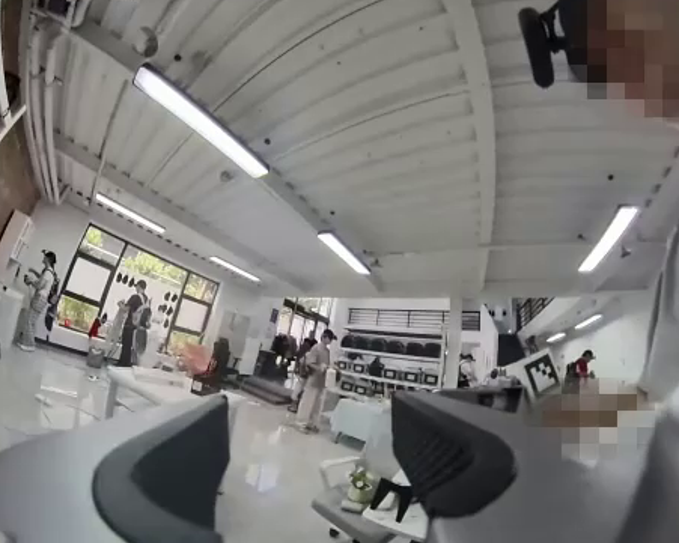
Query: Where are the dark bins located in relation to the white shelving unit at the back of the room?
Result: The dark bins are on the shelves of the white shelving unit.
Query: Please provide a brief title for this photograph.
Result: Gripper View of a Busy Indoor Workspace
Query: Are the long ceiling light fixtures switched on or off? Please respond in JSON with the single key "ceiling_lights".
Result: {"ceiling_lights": "on"}
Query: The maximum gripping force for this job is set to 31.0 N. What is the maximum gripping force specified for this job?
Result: 31.0 N
Query: Estimate how far from the lens the spot at pixel (x=259, y=227) is.
Result: The camera is 11 feet from the spot at pixel (x=259, y=227).
Query: depth of the potted plant seen at (x=360, y=485)
Result: I'd estimate 3 feet.
Query: Give me the direct distance from the spot at pixel (x=350, y=235) to the potted plant seen at (x=360, y=485).
Result: They're about 9 feet apart.
